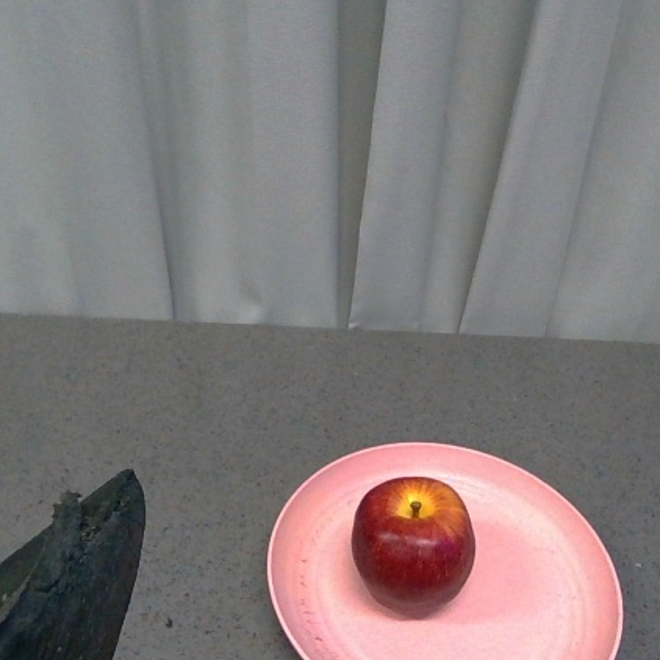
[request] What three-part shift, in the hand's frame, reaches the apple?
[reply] Travel 33 mm right, 199 mm down and 187 mm forward.
